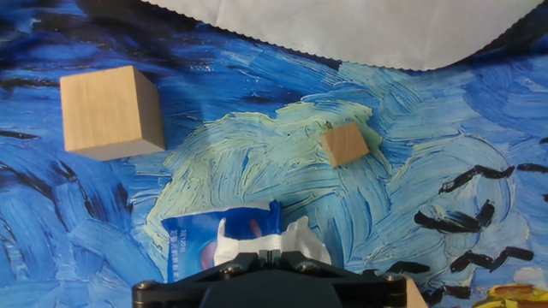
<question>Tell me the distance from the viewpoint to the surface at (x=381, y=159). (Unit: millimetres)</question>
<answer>343 millimetres, roughly.</answer>
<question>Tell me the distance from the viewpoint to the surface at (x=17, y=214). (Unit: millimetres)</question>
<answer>336 millimetres, roughly.</answer>
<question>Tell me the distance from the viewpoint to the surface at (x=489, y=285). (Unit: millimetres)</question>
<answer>326 millimetres, roughly.</answer>
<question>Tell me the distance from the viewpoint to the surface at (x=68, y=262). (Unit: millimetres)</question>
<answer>329 millimetres, roughly.</answer>
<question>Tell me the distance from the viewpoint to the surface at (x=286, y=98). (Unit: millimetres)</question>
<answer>352 millimetres, roughly.</answer>
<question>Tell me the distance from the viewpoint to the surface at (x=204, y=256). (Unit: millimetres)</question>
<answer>279 millimetres, roughly.</answer>
